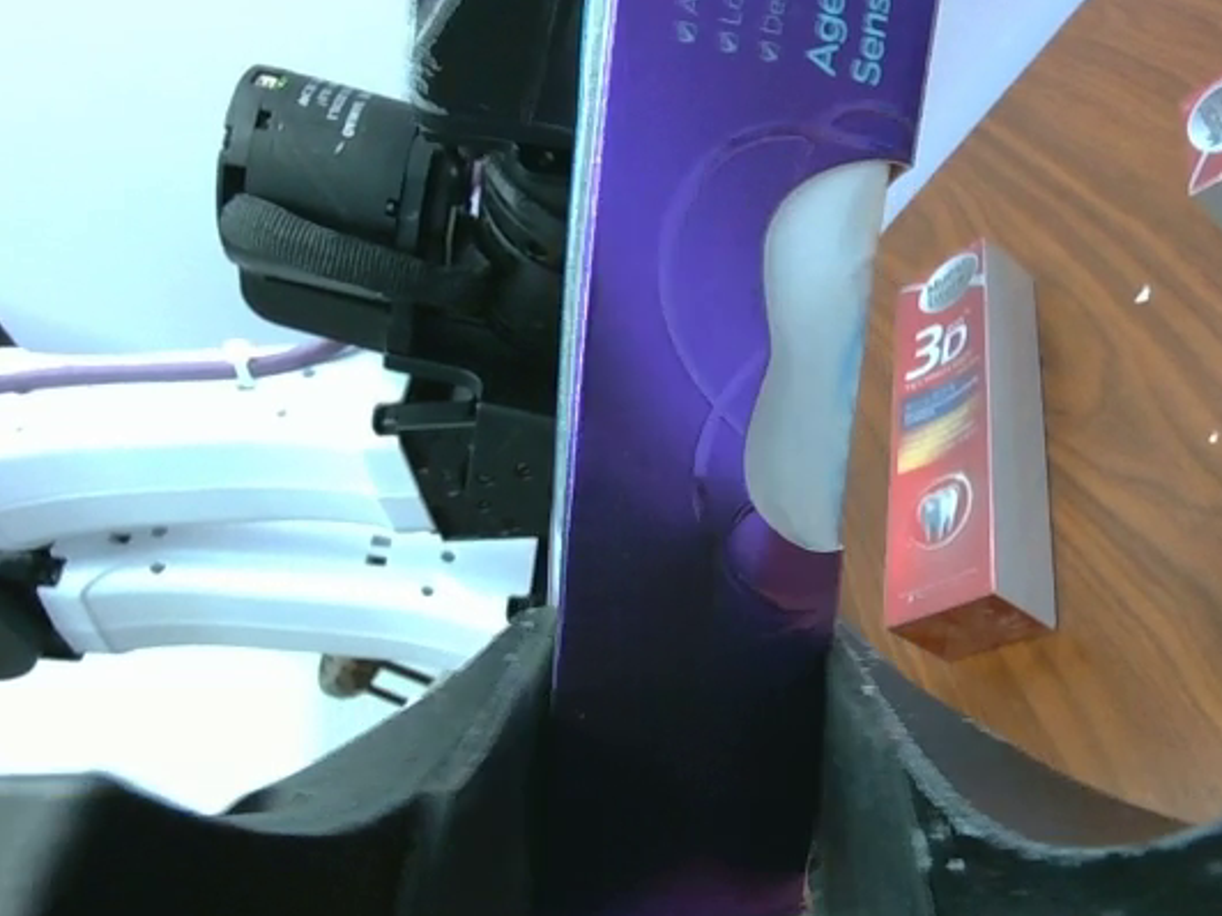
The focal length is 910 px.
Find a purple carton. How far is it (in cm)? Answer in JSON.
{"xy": [751, 100], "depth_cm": 9.9}
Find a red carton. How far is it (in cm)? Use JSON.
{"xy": [970, 562], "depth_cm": 35.4}
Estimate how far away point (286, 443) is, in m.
0.303
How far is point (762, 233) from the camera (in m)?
0.103
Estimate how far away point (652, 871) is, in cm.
11.1
